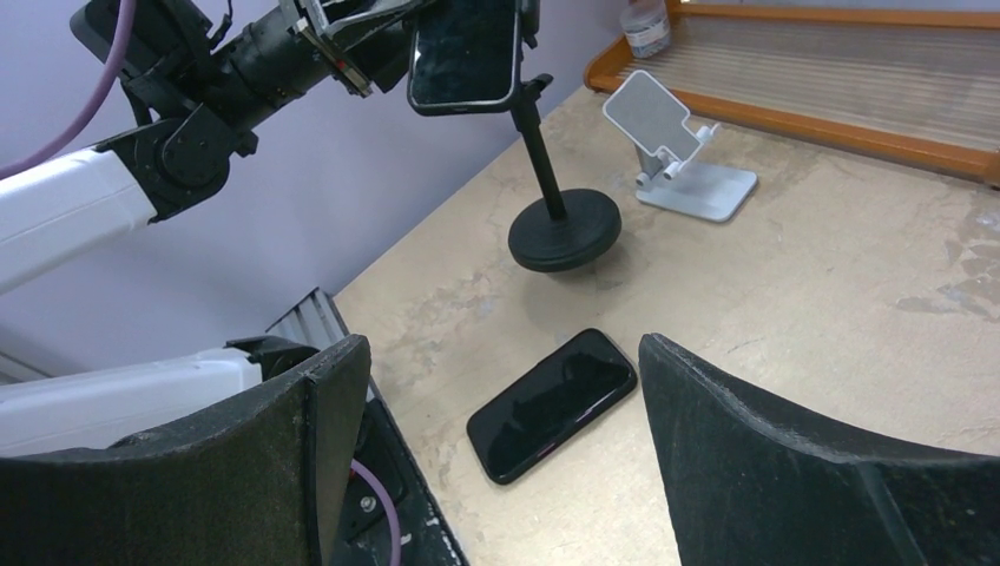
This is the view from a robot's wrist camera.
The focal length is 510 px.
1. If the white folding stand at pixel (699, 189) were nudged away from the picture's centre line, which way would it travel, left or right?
right
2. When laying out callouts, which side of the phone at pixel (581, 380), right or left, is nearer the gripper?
left
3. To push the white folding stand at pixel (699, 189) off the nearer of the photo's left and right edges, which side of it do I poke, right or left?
left
